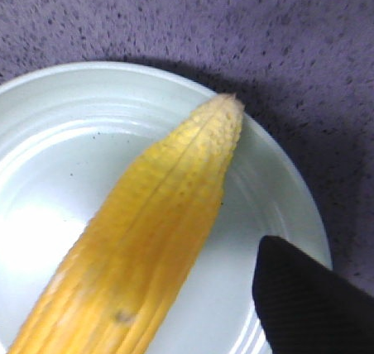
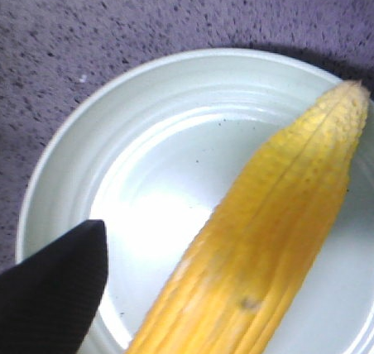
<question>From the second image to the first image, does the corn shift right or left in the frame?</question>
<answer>left</answer>
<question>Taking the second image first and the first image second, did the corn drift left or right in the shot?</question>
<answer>left</answer>
